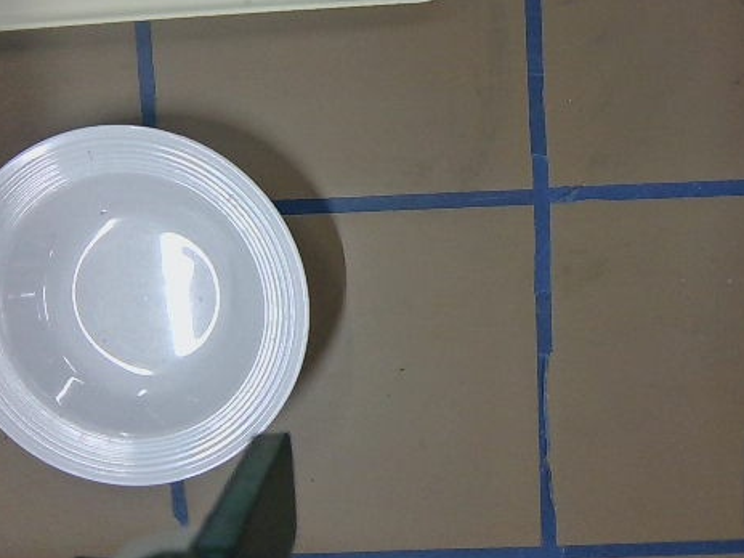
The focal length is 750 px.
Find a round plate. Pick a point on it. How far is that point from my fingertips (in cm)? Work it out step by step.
Where the fingertips would meet: pixel (515, 444), depth ~ 16.0 cm
Round plate: pixel (127, 289), depth ~ 47.7 cm
Ahead = object depth - fingertip depth = 47.7 - 16.0 = 31.7 cm
Right of the fingertips ~ -22.5 cm
Down from the fingertips ~ 1.5 cm
Total distance = sqrt(ahead**2 + right**2 + down**2) = sqrt(31.7**2 + (-22.5)**2 + 1.5**2) = 38.9 cm
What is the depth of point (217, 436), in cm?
46.9
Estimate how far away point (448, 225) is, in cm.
47.4
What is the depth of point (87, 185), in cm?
44.9
